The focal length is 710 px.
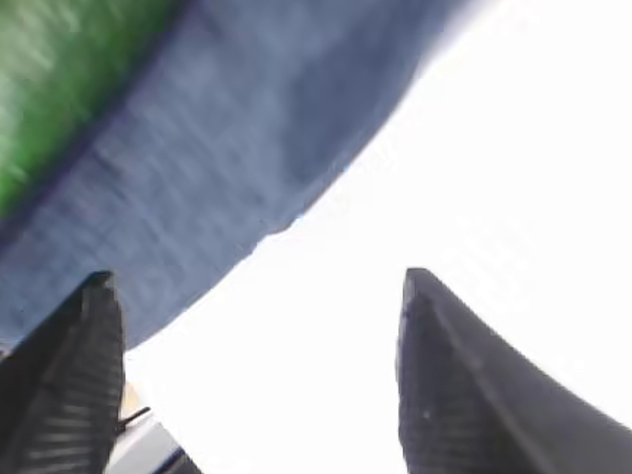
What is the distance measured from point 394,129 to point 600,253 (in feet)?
0.274

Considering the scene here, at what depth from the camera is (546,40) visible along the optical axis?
231 millimetres

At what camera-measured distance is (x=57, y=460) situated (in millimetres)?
86

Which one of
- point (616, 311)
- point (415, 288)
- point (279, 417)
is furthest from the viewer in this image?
point (279, 417)

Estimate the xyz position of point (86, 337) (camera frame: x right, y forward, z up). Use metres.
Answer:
(-0.031, 0.096, -0.014)

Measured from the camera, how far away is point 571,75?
0.744ft

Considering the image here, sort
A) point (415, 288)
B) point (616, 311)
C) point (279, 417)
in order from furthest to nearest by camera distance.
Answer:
point (279, 417) → point (616, 311) → point (415, 288)

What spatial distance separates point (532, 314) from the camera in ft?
0.791

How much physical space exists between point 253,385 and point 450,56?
167 millimetres

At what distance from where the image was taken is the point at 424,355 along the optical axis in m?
0.103

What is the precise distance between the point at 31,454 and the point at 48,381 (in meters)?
0.010

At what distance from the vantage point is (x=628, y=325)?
22.3cm

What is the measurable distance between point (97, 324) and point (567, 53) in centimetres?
18.1

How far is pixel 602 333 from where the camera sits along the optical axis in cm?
22.8

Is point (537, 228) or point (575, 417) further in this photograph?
point (537, 228)

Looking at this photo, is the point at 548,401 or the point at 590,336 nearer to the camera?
the point at 548,401

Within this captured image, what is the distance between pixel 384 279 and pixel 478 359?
7.28 inches

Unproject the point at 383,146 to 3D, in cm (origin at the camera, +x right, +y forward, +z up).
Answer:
(2.6, 27.3, 3.4)

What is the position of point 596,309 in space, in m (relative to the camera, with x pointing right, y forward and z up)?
(0.084, 0.229, -0.021)

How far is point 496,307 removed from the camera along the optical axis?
249mm

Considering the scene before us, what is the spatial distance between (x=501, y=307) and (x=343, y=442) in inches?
3.57

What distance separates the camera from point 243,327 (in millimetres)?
326

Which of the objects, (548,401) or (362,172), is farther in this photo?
(362,172)
